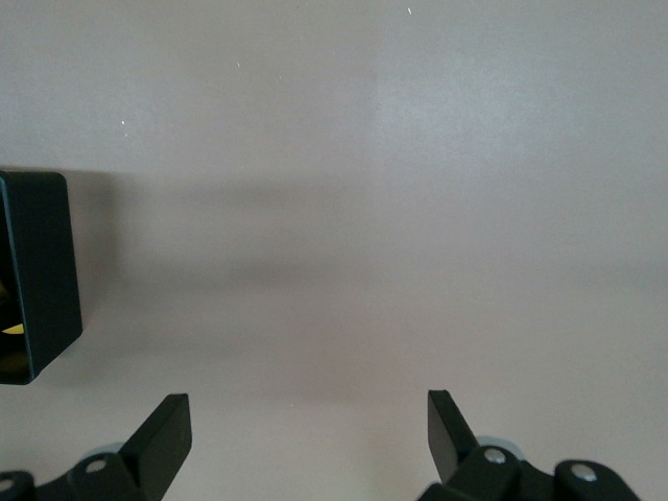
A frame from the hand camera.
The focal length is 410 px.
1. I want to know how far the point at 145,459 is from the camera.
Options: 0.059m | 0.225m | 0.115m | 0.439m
0.115m
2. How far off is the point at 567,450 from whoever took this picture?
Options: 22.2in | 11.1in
22.2in
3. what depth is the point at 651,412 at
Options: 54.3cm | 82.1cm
54.3cm
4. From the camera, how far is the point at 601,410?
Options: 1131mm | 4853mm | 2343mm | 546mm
546mm
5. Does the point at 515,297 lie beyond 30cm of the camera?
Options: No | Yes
Yes
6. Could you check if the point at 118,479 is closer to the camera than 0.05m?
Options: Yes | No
No
